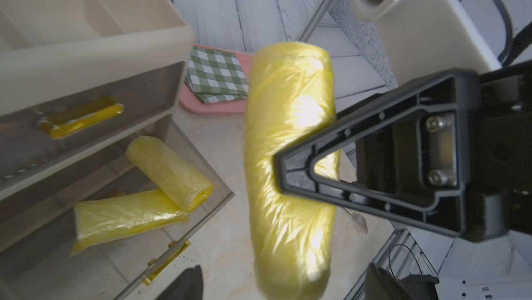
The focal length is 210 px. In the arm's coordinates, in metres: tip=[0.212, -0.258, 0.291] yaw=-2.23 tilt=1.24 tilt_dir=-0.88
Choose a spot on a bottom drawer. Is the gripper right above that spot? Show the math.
Bottom drawer: at (46, 289)
Going straight down, the gripper lands at: (278, 273)
Offset right in the image ~ -0.128 m
Offset up in the image ~ 0.025 m, after correcting for the viewing angle (in raw pixels, the point is below the landing spot)
Image right, in the arm's axes = (cos(yaw), sin(yaw)) = (cos(-2.23), sin(-2.23)) = (-0.612, -0.790)
Image up, in the arm's axes = (-sin(yaw), cos(yaw)) = (0.790, -0.612)
Move = offset right * image right + offset up * image up = -0.128 * (-0.612, -0.790) + 0.025 * (0.790, -0.612) = (0.098, 0.086) m
Target = tip + move = (0.212, -0.258) + (0.098, 0.086) = (0.310, -0.172) m
Distance to move = sqrt(0.098**2 + 0.086**2) = 0.130 m
Lined up (within 0.02 m)? 0.130 >= 0.02, so no
